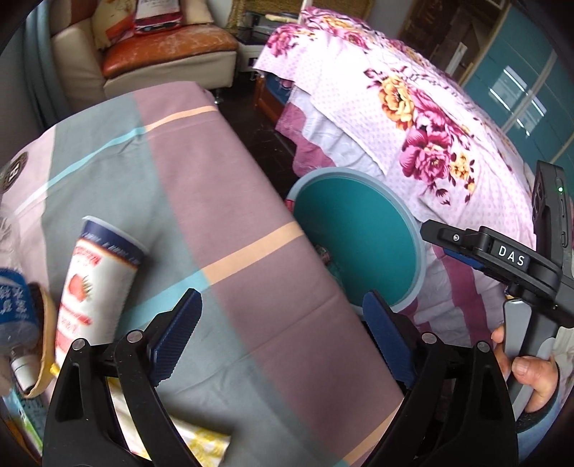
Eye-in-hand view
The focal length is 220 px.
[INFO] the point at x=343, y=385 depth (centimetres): 14.3
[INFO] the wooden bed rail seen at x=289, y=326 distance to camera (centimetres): not in this picture
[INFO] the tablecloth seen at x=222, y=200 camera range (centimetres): 19.4
